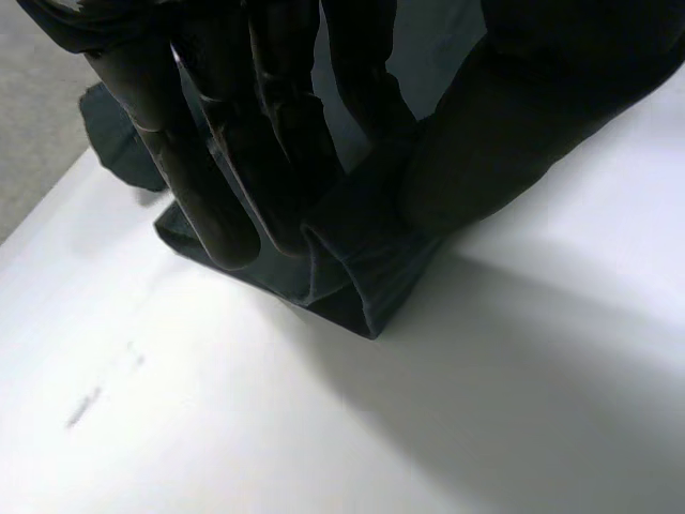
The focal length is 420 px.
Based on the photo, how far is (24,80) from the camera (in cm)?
62.9

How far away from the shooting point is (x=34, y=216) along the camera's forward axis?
0.631 meters

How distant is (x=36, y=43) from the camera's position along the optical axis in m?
0.627

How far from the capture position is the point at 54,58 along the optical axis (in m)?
0.643

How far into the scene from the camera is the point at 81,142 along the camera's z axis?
2.283 feet
